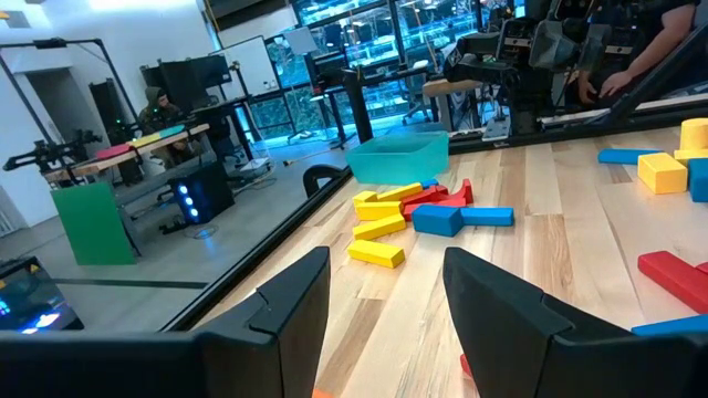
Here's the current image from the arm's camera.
In comparison with the long blue block at <478, 216>, is the red block at <667, 270> positioned left or right in the photo?
right
Would the gripper's fingertips be short of the red block at <667, 270> after a 10cm push forward? (Y/N)
Y.
Camera-relative depth: does the long blue block at <478, 216> move closer or farther to get to the red block at <667, 270>?
closer
